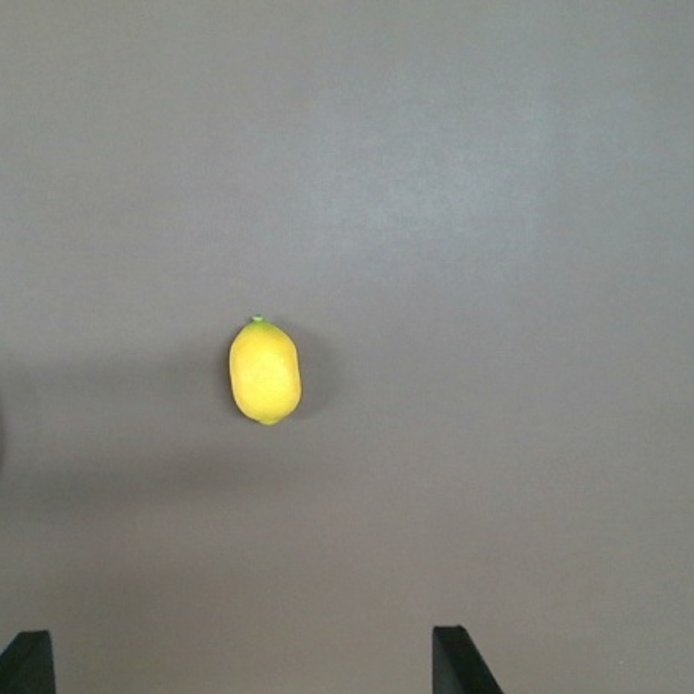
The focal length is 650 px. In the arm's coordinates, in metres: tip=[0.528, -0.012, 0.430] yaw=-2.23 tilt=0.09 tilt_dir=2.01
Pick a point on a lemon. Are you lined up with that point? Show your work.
Lemon: at (267, 378)
Where the gripper would land: (288, 383)
Offset right in the image ≈ -0.017 m
Offset up in the image ≈ 0.004 m
Image right, in the arm's axes = (cos(yaw), sin(yaw)) = (cos(-2.23), sin(-2.23)) = (-0.612, -0.790)
Image up, in the arm's axes = (-sin(yaw), cos(yaw)) = (0.790, -0.612)
Move = offset right × image right + offset up × image up = -0.017 × (-0.612, -0.790) + 0.004 × (0.790, -0.612) = (0.014, 0.011) m
New position = tip + move = (0.528, -0.012) + (0.014, 0.011) = (0.542, -0.001) m
Distance to move = √(0.014² + 0.011²) = 0.018 m
Lined up (within 0.02 m)? 0.018 < 0.02, so yes
